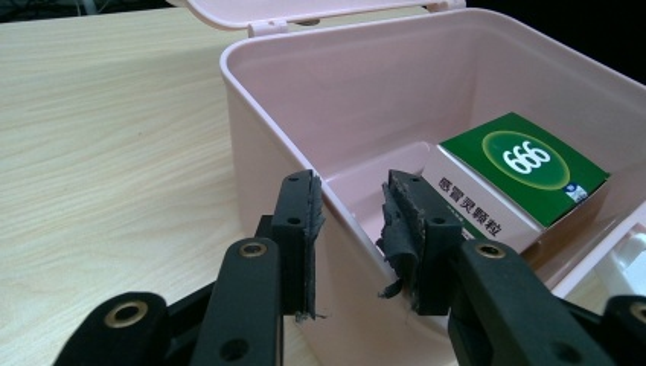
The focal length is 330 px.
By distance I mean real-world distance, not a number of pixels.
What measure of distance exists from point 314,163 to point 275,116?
0.211 ft

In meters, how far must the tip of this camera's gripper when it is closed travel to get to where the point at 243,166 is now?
0.084

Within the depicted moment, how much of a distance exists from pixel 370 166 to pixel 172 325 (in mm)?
244

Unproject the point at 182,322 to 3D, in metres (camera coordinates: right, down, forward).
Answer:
(-0.028, 0.027, 0.064)

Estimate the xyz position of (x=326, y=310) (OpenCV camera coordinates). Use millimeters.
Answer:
(2, 53, 137)

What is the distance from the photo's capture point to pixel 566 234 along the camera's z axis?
0.639 ft

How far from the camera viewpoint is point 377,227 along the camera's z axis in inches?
9.90

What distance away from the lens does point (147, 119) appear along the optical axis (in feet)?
0.976

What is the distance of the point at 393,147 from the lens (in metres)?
0.299

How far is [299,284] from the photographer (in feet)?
0.250

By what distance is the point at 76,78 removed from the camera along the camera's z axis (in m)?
0.322

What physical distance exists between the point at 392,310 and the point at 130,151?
0.856ft

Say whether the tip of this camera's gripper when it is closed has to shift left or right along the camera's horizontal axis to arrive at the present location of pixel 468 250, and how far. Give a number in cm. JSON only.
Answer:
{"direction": "right", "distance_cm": 2.1}

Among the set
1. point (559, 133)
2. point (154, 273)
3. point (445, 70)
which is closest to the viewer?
point (154, 273)

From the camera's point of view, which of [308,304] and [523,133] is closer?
[308,304]

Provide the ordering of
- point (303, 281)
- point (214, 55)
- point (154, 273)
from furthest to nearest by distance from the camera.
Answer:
point (214, 55)
point (154, 273)
point (303, 281)

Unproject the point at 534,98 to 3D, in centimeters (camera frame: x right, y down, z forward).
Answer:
(15.3, -6.2, 23.8)

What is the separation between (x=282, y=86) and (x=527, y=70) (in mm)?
178

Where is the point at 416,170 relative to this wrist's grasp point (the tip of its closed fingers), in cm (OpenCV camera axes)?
(7.6, -2.0, 18.9)

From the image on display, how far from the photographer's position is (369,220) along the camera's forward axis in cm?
25.5

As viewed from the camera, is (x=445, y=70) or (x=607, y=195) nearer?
(x=607, y=195)

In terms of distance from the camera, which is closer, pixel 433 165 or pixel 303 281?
pixel 303 281

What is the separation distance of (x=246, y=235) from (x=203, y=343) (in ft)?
0.613

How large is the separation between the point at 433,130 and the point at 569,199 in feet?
0.455

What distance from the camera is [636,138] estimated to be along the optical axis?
19.9 cm

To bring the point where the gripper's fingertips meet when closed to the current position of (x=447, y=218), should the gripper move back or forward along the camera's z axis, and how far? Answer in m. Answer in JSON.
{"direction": "back", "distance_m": 0.038}

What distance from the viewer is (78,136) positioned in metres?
0.272
